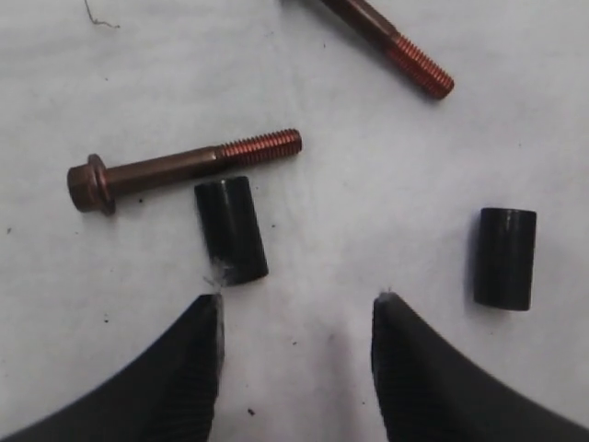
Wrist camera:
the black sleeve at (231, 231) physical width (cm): 2
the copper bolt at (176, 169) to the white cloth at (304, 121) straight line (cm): 5
